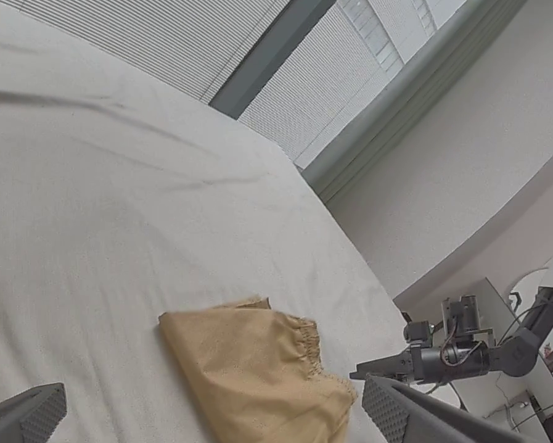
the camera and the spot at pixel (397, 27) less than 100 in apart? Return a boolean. true
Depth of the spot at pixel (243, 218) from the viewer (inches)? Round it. approximately 28 in
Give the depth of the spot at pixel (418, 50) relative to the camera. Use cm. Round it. approximately 169 cm
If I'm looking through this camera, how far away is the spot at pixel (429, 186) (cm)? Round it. approximately 196 cm
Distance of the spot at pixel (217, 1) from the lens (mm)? approximately 1128 mm
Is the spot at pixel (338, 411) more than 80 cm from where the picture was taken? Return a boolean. false
